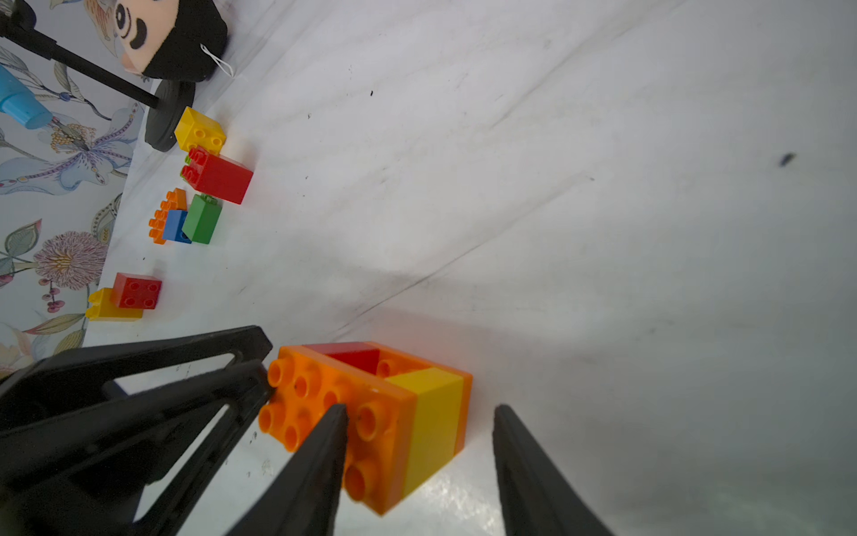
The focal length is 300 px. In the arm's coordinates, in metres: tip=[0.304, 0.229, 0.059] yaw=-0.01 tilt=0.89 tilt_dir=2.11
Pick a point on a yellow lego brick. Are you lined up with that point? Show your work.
Yellow lego brick: at (435, 386)
Spot straight below the gripper: (420, 427)
Offset right in the image ~ -0.001 m
Offset up in the image ~ 0.011 m
Image right, in the arm's axes = (cos(yaw), sin(yaw)) = (cos(-0.01), sin(-0.01)) = (1.000, -0.010)
Image up, in the arm's axes = (-sin(yaw), cos(yaw)) = (0.010, 1.000)
Move = offset right * image right + offset up * image up = -0.001 * (1.000, -0.010) + 0.011 * (0.010, 1.000) = (-0.001, 0.011) m
New position = tip + move = (0.304, 0.229) + (-0.001, 0.011) = (0.303, 0.240) m
Length of the move = sqrt((-0.001)**2 + 0.011**2) = 0.011 m
Lined up (within 0.02 m)? 0.011 < 0.02, so yes
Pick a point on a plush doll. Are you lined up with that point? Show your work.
Plush doll: at (162, 28)
Spot straight below the gripper: (420, 427)
Offset right in the image ~ -0.298 m
Offset up in the image ~ 0.312 m
Image right, in the arm's axes = (cos(yaw), sin(yaw)) = (cos(-0.01), sin(-0.01)) = (1.000, -0.010)
Image up, in the arm's axes = (-sin(yaw), cos(yaw)) = (0.010, 1.000)
Move = offset right * image right + offset up * image up = -0.298 * (1.000, -0.010) + 0.312 * (0.010, 1.000) = (-0.295, 0.315) m
New position = tip + move = (0.304, 0.229) + (-0.295, 0.315) = (0.009, 0.544) m
Length of the move = sqrt((-0.295)**2 + 0.315**2) = 0.432 m
Lined up (within 0.02 m)? 0.432 >= 0.02, so no
